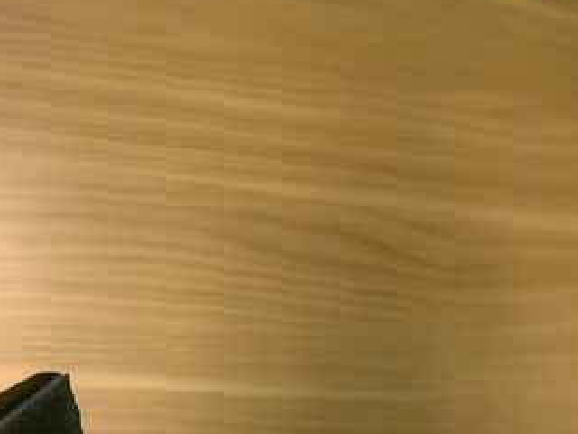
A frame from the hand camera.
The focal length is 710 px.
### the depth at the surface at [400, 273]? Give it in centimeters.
Looking through the camera, the surface at [400, 273] is about 39.3 centimeters away.

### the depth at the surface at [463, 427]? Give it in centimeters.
Looking through the camera, the surface at [463, 427] is about 36.8 centimeters away.

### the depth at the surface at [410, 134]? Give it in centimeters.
Looking through the camera, the surface at [410, 134] is about 43.0 centimeters away.

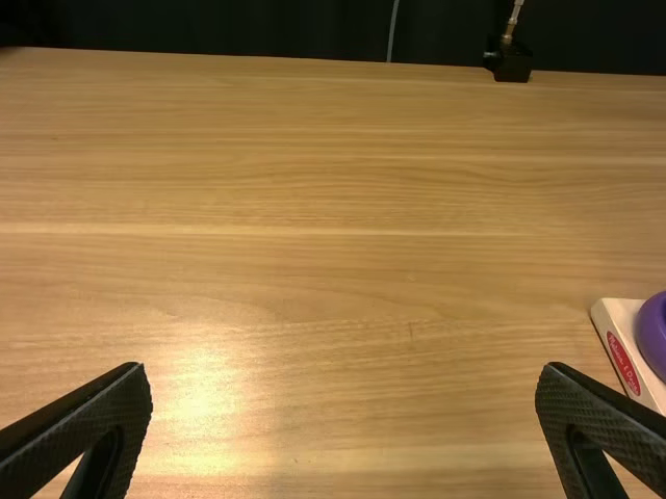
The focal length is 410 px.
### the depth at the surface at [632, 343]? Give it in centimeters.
Looking through the camera, the surface at [632, 343] is about 22.9 centimeters away.

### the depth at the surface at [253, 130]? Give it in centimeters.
Looking through the camera, the surface at [253, 130] is about 41.2 centimeters away.

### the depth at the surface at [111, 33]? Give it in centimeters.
Looking through the camera, the surface at [111, 33] is about 55.6 centimeters away.

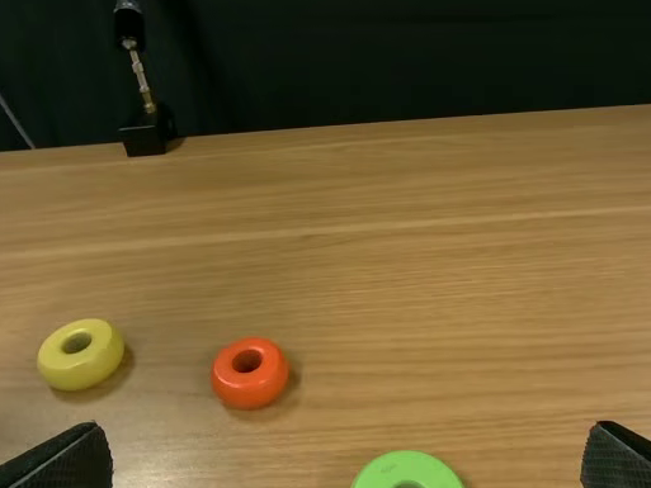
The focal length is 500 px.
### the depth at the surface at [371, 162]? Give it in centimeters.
Looking through the camera, the surface at [371, 162] is about 51.8 centimeters away.

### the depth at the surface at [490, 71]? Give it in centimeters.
Looking through the camera, the surface at [490, 71] is about 64.7 centimeters away.

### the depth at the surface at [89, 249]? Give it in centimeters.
Looking through the camera, the surface at [89, 249] is about 42.8 centimeters away.

